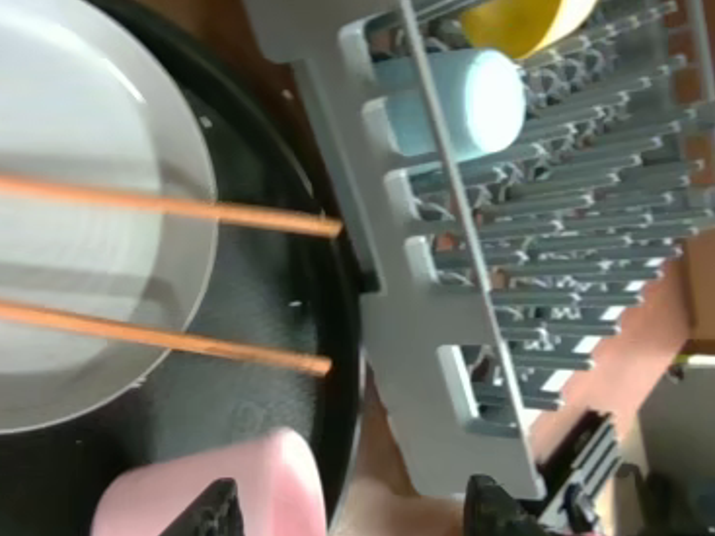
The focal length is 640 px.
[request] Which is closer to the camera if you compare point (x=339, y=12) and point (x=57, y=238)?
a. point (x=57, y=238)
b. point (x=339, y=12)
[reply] a
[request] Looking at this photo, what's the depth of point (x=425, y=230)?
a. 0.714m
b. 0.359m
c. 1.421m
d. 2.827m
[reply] b
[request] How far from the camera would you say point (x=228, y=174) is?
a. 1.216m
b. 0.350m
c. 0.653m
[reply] b
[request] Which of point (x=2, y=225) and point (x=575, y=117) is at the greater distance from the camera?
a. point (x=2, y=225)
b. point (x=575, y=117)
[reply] b
